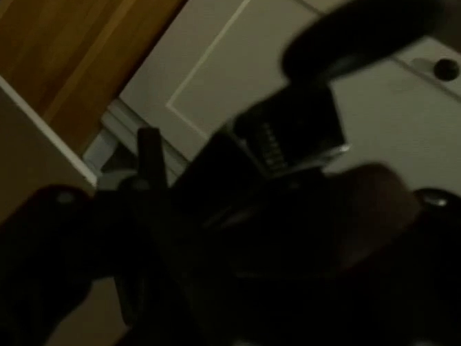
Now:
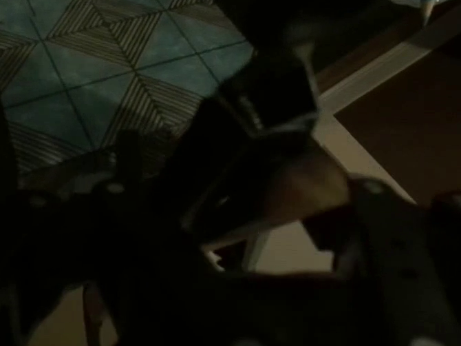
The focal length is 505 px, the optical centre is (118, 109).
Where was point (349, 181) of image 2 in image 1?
on the gripper
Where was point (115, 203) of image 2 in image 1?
on the gripper
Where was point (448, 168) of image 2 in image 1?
out of view
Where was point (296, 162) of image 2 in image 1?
on the gripper
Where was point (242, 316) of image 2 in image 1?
on the gripper
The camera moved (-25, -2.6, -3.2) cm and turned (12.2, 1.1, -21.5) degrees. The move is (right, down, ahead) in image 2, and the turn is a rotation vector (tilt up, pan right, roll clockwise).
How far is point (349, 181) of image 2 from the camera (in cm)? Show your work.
Match in image 1: it moves with the camera, so can't triangulate
Estimated depth ≈ 13.0 cm
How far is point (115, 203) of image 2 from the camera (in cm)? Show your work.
Match in image 1: it moves with the camera, so can't triangulate
Estimated depth ≈ 11.8 cm
